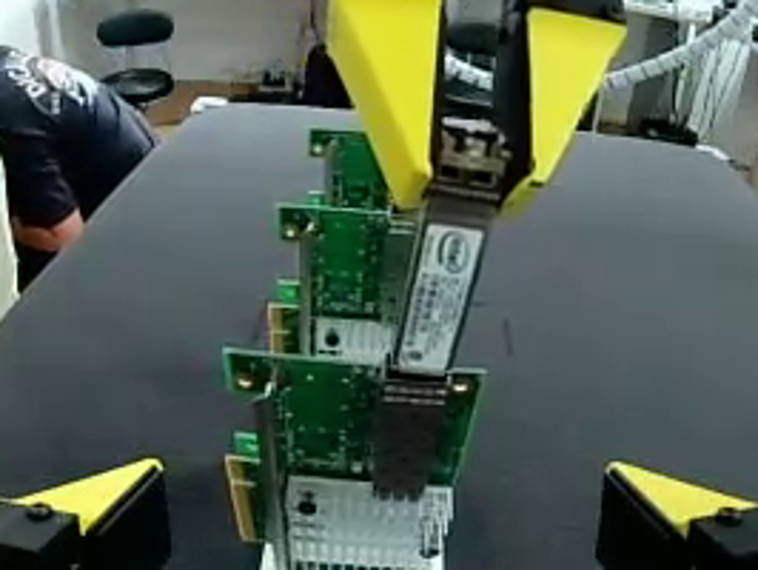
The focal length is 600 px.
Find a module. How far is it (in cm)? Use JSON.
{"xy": [343, 468], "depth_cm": 16.1}
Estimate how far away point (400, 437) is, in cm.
13.8
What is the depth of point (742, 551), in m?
0.06
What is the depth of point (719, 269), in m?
0.47
